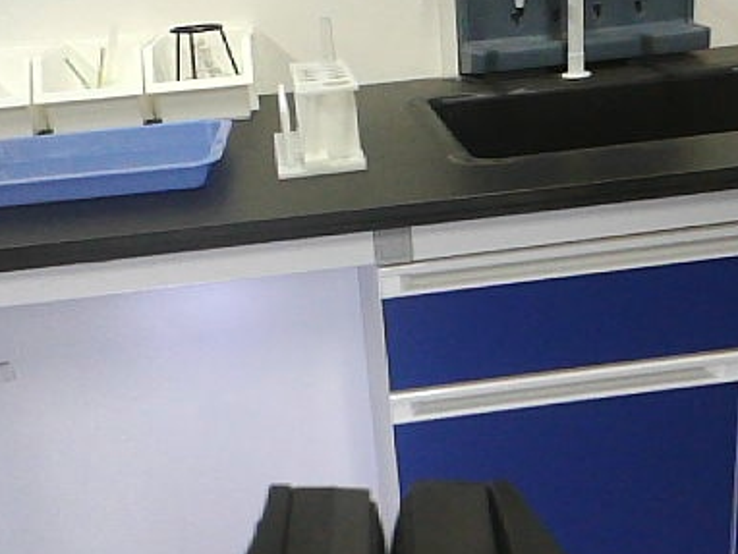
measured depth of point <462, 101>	1.439 m
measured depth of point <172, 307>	1.354 m
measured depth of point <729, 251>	0.999 m
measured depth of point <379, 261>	0.973 m
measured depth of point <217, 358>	1.384 m
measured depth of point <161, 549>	1.481 m
